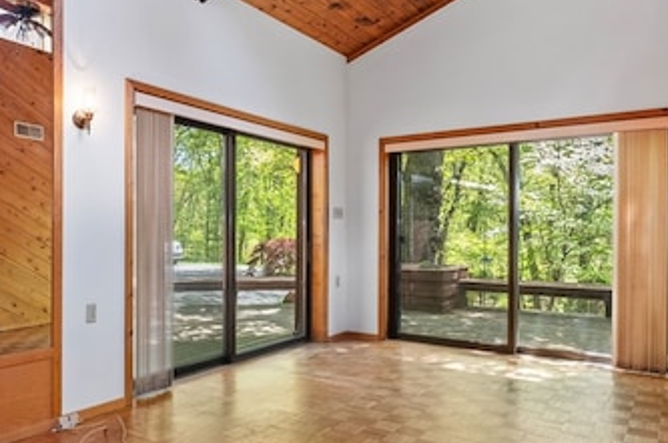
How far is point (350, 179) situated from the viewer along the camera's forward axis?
22.2 ft

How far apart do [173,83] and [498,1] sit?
11.1 feet

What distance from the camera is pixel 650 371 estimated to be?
522cm

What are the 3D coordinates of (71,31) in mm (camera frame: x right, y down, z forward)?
(-1682, -1212, 3582)

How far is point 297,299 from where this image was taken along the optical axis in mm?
6273

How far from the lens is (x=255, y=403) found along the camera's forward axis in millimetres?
4057

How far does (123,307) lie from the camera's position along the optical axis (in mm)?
3927

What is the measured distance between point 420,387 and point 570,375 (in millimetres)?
1384

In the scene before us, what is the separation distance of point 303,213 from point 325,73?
5.11 feet

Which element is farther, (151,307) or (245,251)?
(245,251)

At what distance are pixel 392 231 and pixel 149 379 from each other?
3344mm

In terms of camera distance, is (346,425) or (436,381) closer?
(346,425)

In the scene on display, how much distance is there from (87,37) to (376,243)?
3.86 metres

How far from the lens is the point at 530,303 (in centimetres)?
586

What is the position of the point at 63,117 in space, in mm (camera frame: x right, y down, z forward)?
(-1716, -657, 3524)

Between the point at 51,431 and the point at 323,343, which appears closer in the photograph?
the point at 51,431

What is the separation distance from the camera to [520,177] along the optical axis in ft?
19.3

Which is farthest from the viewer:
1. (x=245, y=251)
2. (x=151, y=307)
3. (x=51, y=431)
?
(x=245, y=251)

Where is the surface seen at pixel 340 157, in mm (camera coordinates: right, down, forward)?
(36, -724, 6693)

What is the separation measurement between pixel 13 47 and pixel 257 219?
111 inches

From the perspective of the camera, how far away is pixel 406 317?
21.5 feet

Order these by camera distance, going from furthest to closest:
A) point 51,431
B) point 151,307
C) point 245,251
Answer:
point 245,251
point 151,307
point 51,431

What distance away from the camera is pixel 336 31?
616 centimetres
